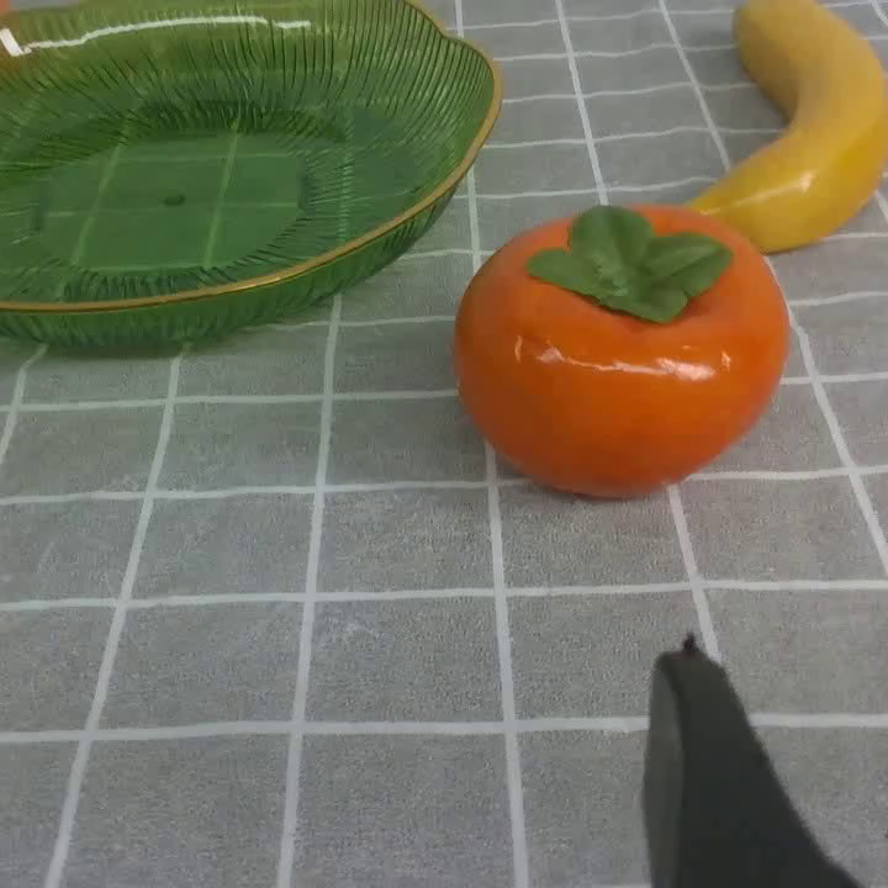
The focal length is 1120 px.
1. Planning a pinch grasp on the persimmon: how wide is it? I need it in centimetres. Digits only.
7.8
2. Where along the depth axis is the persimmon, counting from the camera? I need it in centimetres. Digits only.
25.2
